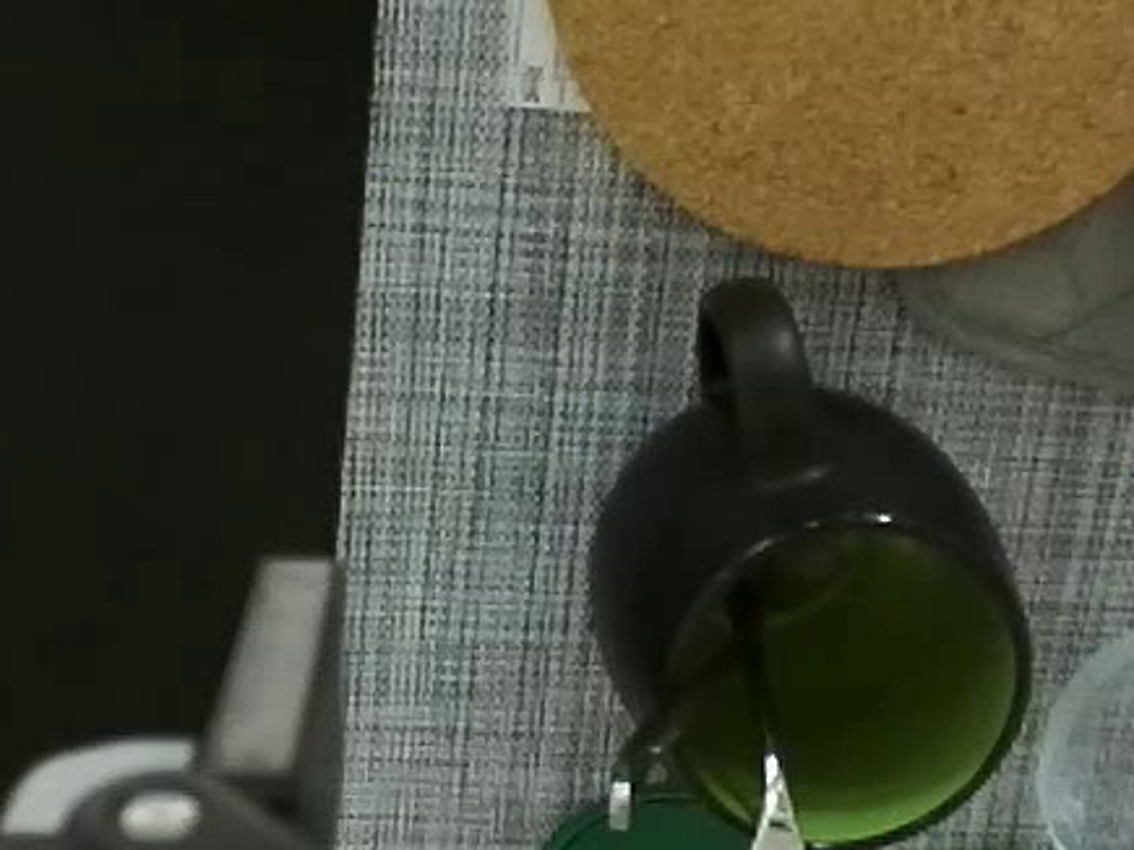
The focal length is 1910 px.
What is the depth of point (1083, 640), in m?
0.557
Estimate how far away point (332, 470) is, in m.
0.525
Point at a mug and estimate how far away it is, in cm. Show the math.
Pixel: (791, 514)
Edges: (769, 286), (836, 848)
Apparent size = √((836 − 769)² + (848 − 286)²) = 566 px
True size ≈ 13.6 cm
Depth = focal length × true size ÷ apparent size = 1910 × 13.6 ÷ 566 = 45.9 cm
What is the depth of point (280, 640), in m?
0.139
